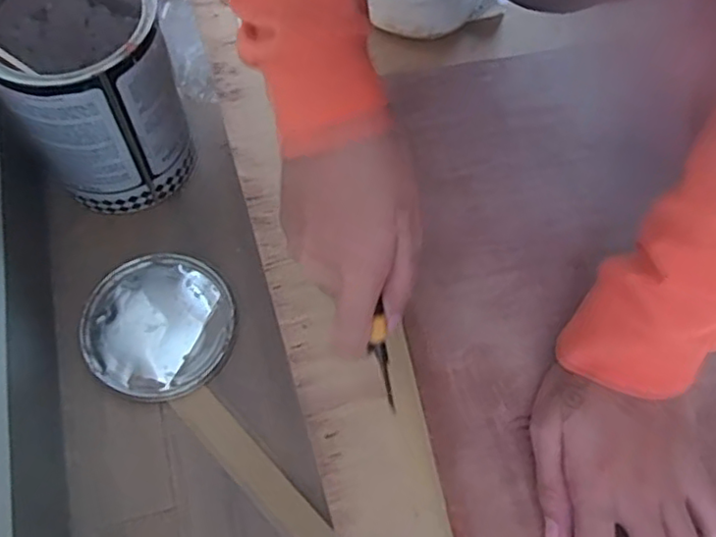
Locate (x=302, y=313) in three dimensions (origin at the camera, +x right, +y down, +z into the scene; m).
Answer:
(-0.037, 0.030, 0.426)

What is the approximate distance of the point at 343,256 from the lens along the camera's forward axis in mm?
336

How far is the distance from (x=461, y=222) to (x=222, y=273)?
307mm

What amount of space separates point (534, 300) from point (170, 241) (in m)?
0.41

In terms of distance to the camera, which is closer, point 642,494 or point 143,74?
point 642,494

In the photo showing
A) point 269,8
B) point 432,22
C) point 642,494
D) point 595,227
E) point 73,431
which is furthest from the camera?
point 73,431

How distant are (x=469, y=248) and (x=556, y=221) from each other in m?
0.06

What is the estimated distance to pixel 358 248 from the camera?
33.6 cm

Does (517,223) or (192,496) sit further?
(192,496)

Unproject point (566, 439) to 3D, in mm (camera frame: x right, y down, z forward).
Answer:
(110, 91, 350)

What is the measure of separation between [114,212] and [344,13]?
18.14 inches

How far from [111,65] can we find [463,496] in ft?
1.39

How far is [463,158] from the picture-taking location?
1.528 feet

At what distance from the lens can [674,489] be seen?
0.34 meters

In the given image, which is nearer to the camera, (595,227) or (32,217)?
(595,227)

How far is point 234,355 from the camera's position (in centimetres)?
62.3

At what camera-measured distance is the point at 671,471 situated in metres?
0.35

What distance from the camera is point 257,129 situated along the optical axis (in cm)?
49.2

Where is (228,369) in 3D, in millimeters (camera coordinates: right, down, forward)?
(-126, 98, 616)

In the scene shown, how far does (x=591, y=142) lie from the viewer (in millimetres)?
461

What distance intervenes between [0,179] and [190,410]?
0.897 ft

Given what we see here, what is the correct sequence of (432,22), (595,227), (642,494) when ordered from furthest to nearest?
(432,22)
(595,227)
(642,494)

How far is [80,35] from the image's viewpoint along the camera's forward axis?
0.66m
